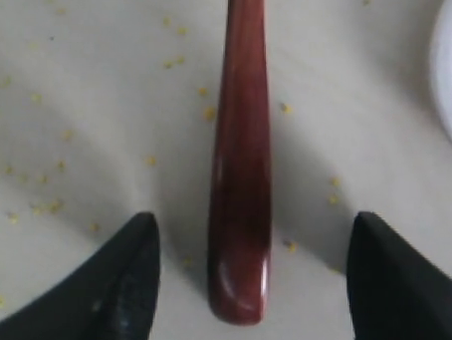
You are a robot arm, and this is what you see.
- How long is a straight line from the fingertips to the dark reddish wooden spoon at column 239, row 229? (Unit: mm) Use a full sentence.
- The dark reddish wooden spoon at column 239, row 229 sits 6mm from the gripper's fingertips.
